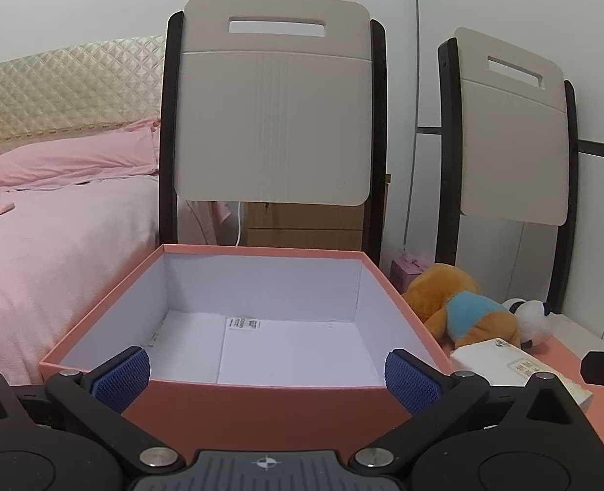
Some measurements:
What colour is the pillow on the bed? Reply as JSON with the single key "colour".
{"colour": "pink"}
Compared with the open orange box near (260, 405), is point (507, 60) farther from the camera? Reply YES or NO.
YES.
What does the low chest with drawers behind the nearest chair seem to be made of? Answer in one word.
Wood
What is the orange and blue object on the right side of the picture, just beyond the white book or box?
It is a stuffed toy animal.
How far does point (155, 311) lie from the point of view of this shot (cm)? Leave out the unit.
47.2
